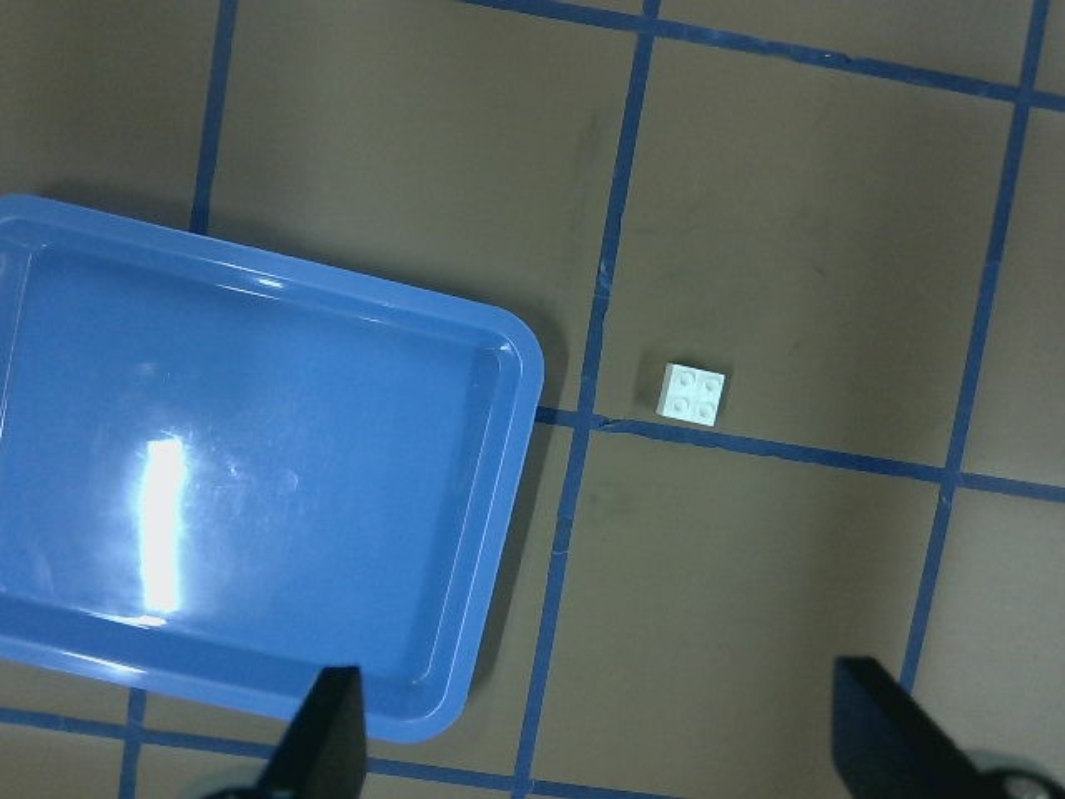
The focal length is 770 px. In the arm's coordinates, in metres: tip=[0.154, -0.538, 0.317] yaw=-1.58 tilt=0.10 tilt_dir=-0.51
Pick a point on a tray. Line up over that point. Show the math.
Tray: pixel (263, 448)
Spot straight below the gripper: (533, 480)
Error right in the picture ≈ -0.164 m
Error up in the picture ≈ 0.025 m
Picture right, in the arm's axes = (cos(yaw), sin(yaw)) = (cos(-1.58), sin(-1.58)) = (-0.009, -1.000)
Picture up, in the arm's axes = (-sin(yaw), cos(yaw)) = (1.000, -0.009)
Move = error right × picture right + error up × picture up = -0.164 × (-0.009, -1.000) + 0.025 × (1.000, -0.009) = (0.026, 0.164) m
Goal = tip + move = (0.154, -0.538) + (0.026, 0.164) = (0.180, -0.374) m
Distance to move = √(0.026² + 0.164²) = 0.166 m
Already lined up (within 0.02 m)? 0.166 ≥ 0.02, so no
